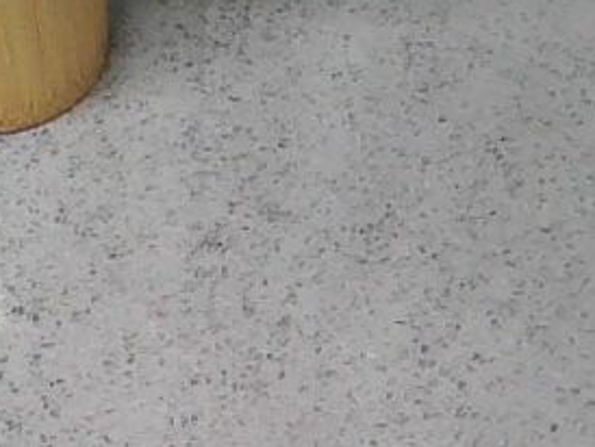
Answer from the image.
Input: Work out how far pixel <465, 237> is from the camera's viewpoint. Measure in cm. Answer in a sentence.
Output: The depth of pixel <465, 237> is 34.5 centimeters.
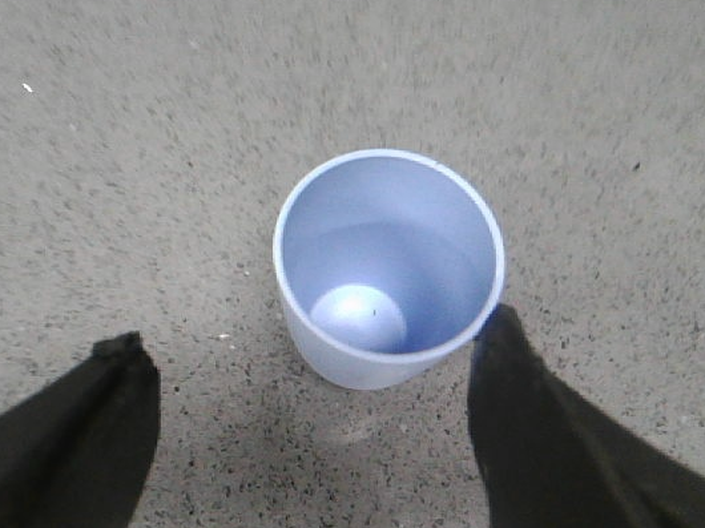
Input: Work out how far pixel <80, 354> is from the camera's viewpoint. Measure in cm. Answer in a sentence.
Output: The depth of pixel <80, 354> is 30.1 centimeters.
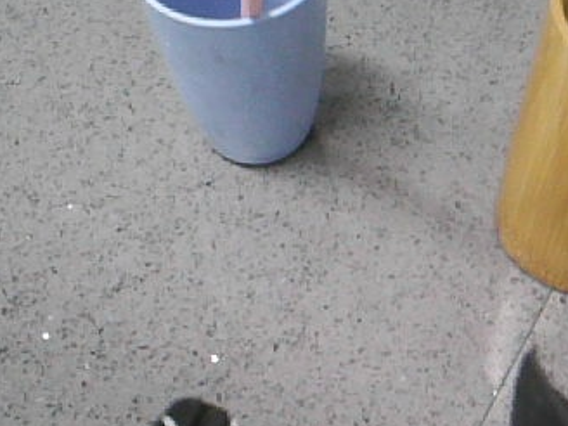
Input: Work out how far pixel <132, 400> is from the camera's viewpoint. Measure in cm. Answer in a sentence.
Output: The depth of pixel <132, 400> is 35.4 centimeters.
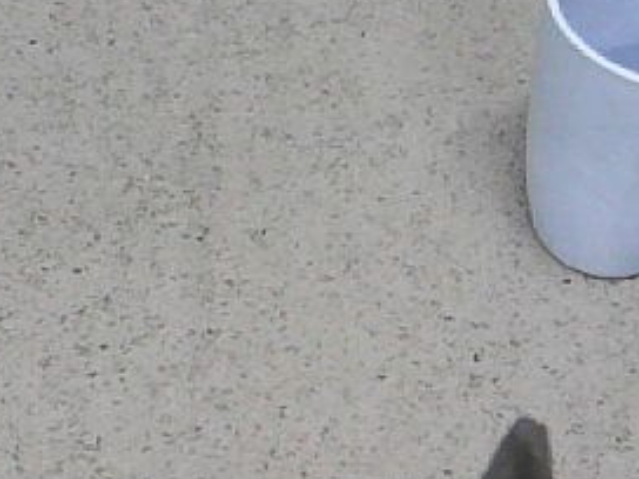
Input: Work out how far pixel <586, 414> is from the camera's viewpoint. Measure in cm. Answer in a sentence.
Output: The depth of pixel <586, 414> is 37.1 centimeters.
